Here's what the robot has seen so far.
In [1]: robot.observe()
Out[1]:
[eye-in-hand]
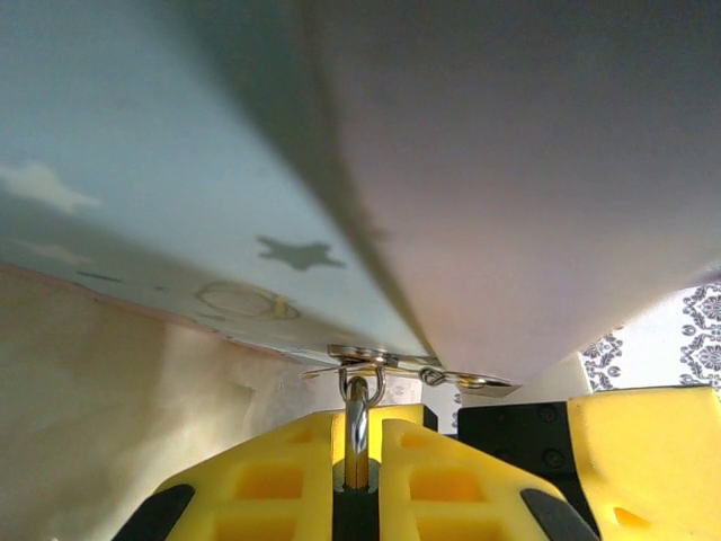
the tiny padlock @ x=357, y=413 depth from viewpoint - 8.3 centimeters
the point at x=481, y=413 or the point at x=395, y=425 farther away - the point at x=481, y=413
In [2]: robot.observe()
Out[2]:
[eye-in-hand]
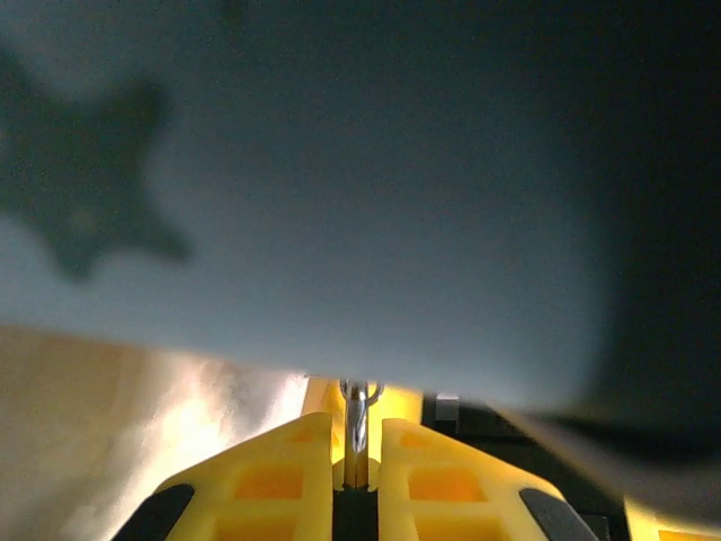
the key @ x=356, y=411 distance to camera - 8.5 centimeters
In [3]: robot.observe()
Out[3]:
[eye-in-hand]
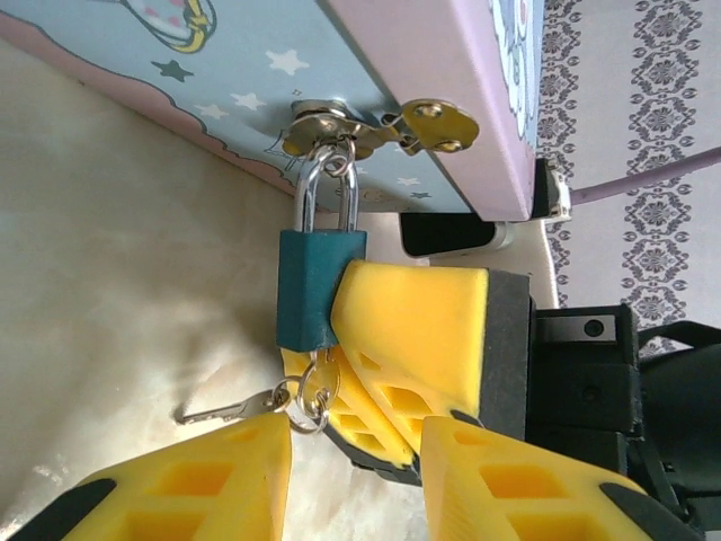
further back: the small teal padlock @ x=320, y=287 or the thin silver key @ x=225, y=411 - the thin silver key
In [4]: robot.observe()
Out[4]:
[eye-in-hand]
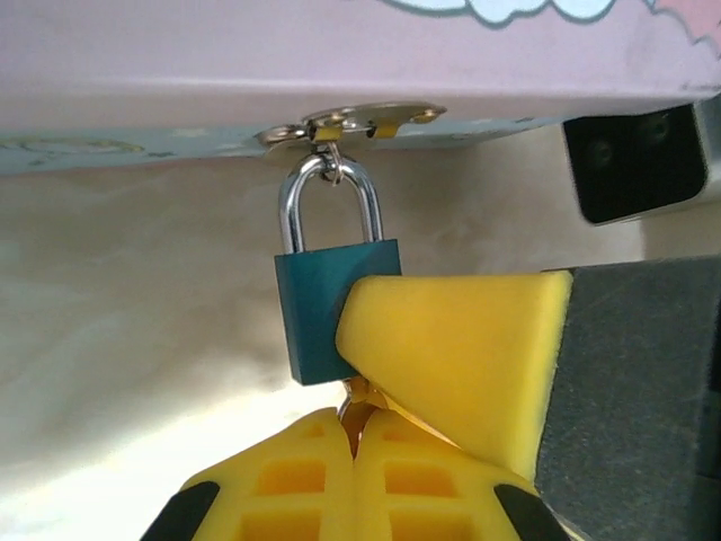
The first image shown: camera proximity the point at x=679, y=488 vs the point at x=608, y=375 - the point at x=679, y=488
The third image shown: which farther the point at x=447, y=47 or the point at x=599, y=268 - the point at x=599, y=268
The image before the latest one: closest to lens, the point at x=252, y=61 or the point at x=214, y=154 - the point at x=252, y=61
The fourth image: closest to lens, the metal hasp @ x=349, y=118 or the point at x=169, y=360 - the metal hasp @ x=349, y=118
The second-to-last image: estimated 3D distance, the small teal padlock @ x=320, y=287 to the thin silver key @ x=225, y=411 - 5.8 centimeters
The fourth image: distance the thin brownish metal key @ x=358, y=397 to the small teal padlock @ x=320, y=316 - 1.8 centimeters
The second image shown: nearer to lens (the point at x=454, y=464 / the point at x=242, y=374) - the point at x=454, y=464
